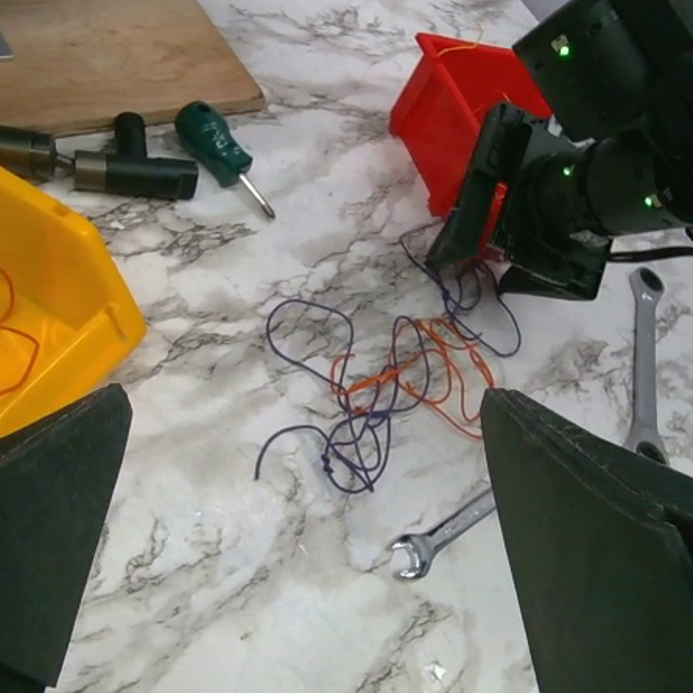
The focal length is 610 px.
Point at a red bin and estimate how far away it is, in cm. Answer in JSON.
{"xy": [446, 100], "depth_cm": 48.4}
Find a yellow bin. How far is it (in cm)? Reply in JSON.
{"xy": [75, 306], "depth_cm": 31.5}
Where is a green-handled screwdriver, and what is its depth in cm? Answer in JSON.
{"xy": [200, 126], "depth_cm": 41.6}
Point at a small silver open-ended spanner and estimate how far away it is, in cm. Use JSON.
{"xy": [643, 439], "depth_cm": 45.3}
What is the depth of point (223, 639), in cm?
28.6
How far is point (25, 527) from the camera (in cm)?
9.8
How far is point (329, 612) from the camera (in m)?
0.311
